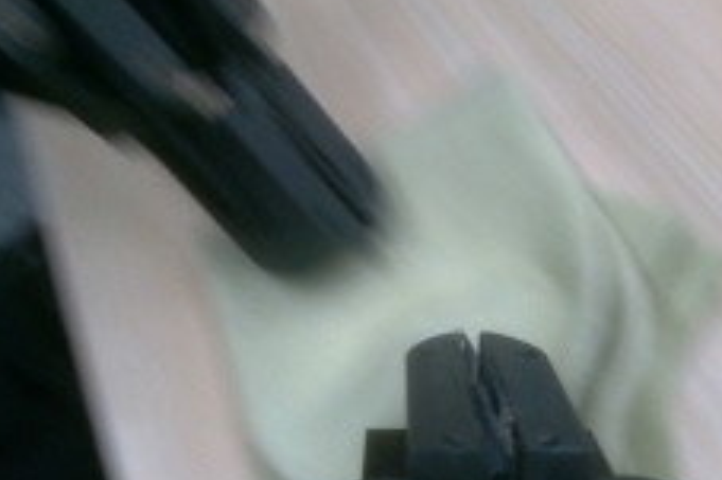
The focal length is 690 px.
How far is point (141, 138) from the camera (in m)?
0.120
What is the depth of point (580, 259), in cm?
14.9
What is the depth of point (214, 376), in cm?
14.8
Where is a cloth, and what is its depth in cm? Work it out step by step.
Position in the image: (516, 255)
Endpoints: (236, 365), (701, 247)
Span in pixels = sqrt((701 - 236)^2 + (365 - 247)^2) = 480 px
True span ≈ 10.2 cm
Distance = focal length * true span / span in pixels = 690 * 10.2 / 480 = 14.7 cm
